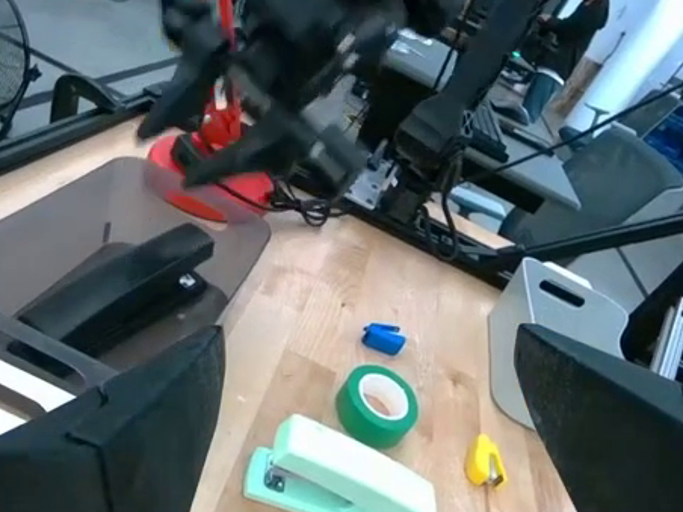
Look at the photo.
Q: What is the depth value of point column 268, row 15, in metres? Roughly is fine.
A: approximately 0.28 metres
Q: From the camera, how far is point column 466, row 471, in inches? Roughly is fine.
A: approximately 15 inches
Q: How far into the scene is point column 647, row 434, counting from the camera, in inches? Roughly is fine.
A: approximately 3 inches
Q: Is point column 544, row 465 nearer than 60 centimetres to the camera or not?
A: yes
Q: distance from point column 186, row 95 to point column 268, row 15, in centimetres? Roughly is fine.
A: approximately 8 centimetres
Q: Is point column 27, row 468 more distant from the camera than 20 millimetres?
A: yes
